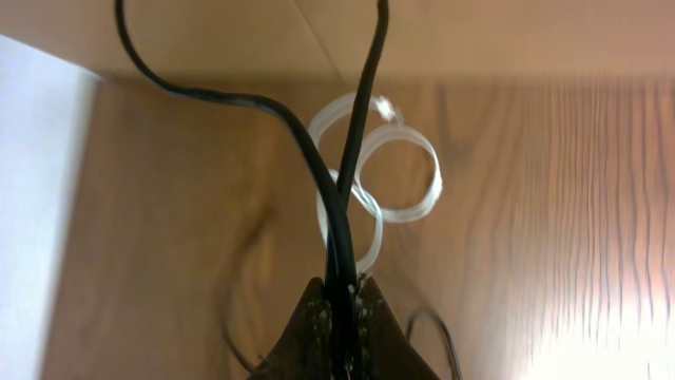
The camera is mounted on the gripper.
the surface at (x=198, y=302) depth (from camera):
456 mm
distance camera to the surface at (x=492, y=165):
377 mm
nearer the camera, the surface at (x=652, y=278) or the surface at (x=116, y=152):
the surface at (x=652, y=278)
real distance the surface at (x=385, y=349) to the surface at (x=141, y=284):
517 mm
